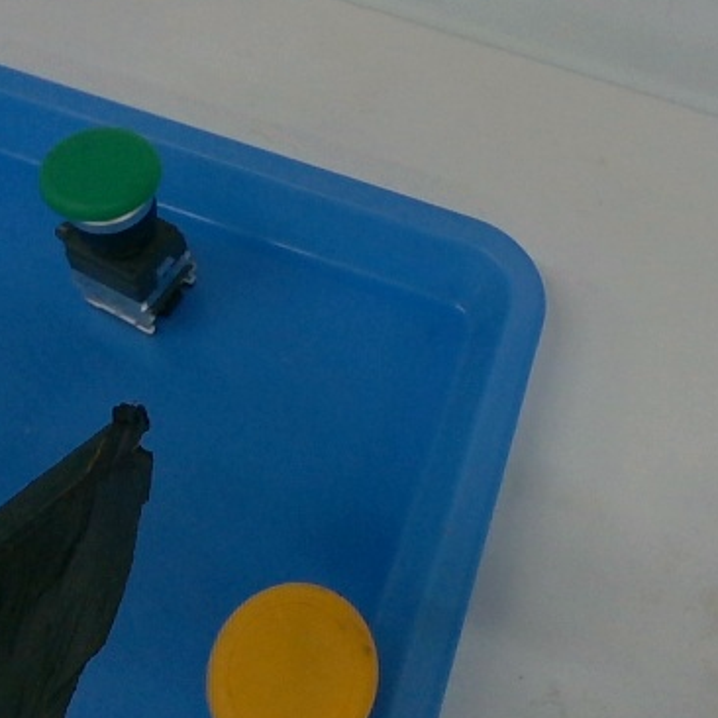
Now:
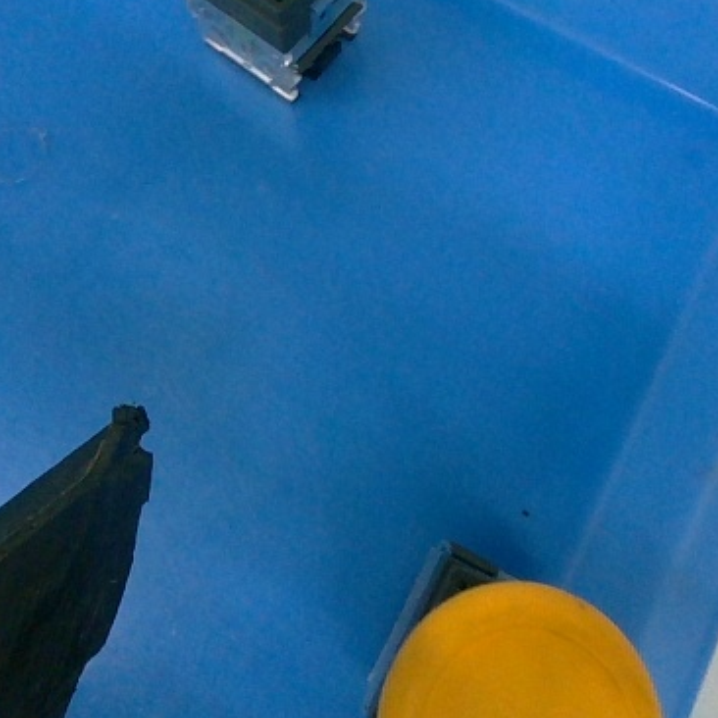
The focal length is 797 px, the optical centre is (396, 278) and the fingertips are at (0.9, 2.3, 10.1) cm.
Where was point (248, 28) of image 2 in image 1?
[115, 290]
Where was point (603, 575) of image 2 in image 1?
[389, 622]
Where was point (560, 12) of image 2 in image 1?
[333, 251]
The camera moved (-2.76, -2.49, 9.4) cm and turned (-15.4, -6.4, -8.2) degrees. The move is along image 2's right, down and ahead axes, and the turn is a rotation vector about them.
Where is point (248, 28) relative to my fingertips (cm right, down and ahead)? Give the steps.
Same point in image 1: (115, 290)
Lens distortion: small
Without the rotation = (115, 290) rotated by (15.4, 6.4, 8.2) degrees = (220, 40)
Disparity in x = 220 - 248 = -28 px
Pixels from centre = 220 - 396 = -176 px
Depth = (focal length * move right - pixels from centre * move ahead) / disparity = (797 * (-2.76) - (-176) * 9.4) / (-28) = (-2199.72 - (-1654.4)) / (-28) = -545.32 / (-28) = 19.5 cm
Right of the camera = (x - centre x) * depth / focal length = (248 - 396) * 19.5 / 797 = -3.6 cm
Down from the camera = (y - centre y) * depth / focal length = (28 - 278) * 19.5 / 797 = -6.1 cm
From the fingertips = (right, down, depth) - fingertips = (-3.6, -6.1, 19.5) - (0.9, 2.3, 10.1) = (-4.5, -8.4, 9.4) cm
Is that point where the fingertips would close? no
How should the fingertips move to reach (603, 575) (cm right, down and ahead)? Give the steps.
Same point in image 1: (389, 622)
Lens distortion: small
Without the rotation = (389, 622) rotated by (15.4, 6.4, 8.2) degrees = (445, 392)
Disparity in y = 392 - 575 = -183 px
Pixels from centre = 392 - 278 = 114 px
Depth = (focal length * move down - pixels from centre * move ahead) / disparity = (797 * (-2.49) - 114 * 9.4) / (-183) = (-1984.53 - 1071.6) / (-183) = -3056.13 / (-183) = 16.7 cm
Right of the camera = (x - centre x) * depth / focal length = (603 - 396) * 16.7 / 797 = 4.3 cm
Down from the camera = (y - centre y) * depth / focal length = (575 - 278) * 16.7 / 797 = 6.2 cm
From the fingertips = (right, down, depth) - fingertips = (4.3, 6.2, 16.7) - (0.9, 2.3, 10.1) = (3.4, 3.9, 6.6) cm
Is that point where the fingertips would close? no
